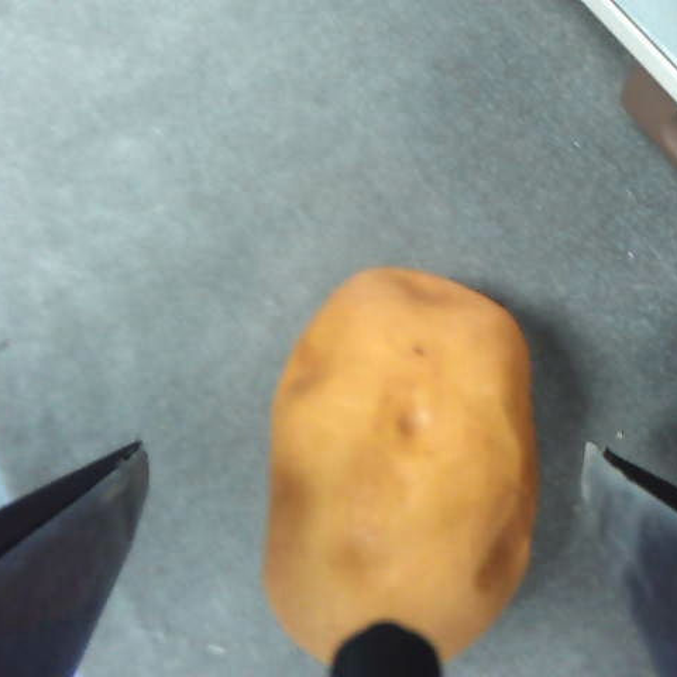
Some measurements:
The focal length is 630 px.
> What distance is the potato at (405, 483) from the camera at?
The potato at (405, 483) sits about 12.6 centimetres away.
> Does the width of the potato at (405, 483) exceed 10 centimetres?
No.
